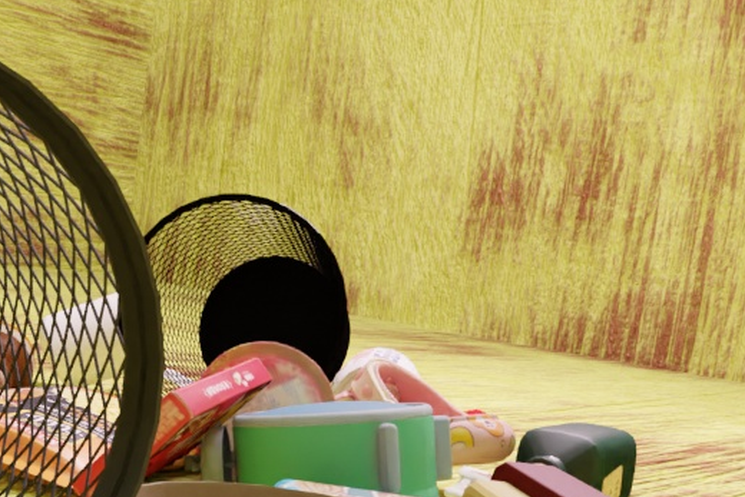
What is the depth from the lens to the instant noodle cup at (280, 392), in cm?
92.0
